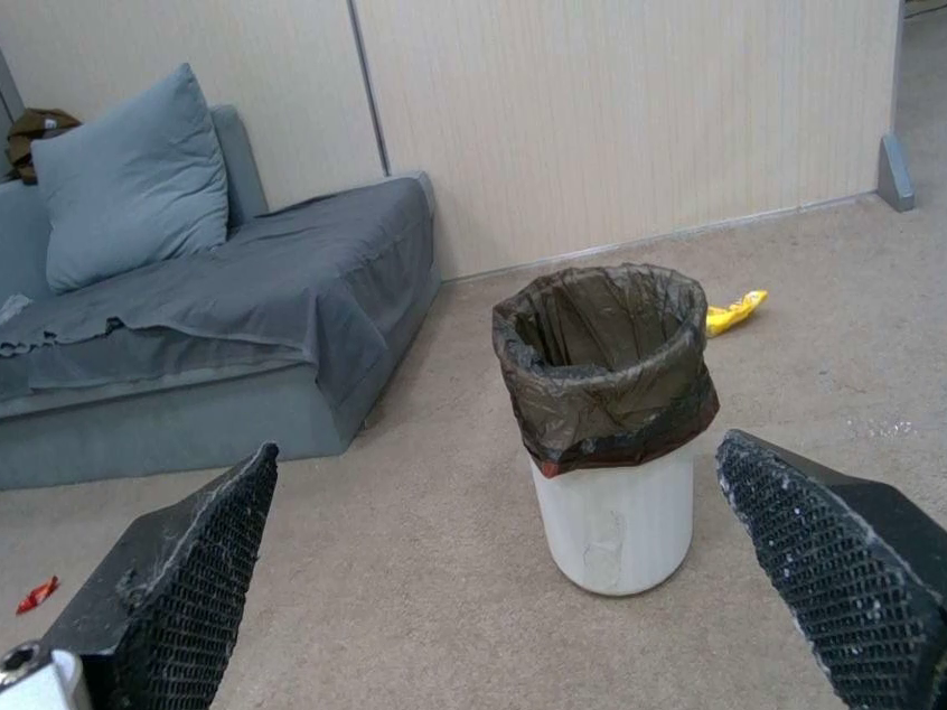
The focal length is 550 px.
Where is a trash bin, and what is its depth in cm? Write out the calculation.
Position in the image: (616, 516)
Endpoints: (523, 441), (712, 418)
Size in pixels = sqrt((712 - 523)^2 + (441 - 418)^2) = 190 px
True size ≈ 21.2 cm
Distance = focal length * true size / size in pixels = 550 * 21.2 / 190 = 61.4 cm
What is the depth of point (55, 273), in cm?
164.4
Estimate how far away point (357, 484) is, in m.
1.040
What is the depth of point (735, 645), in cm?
60.4
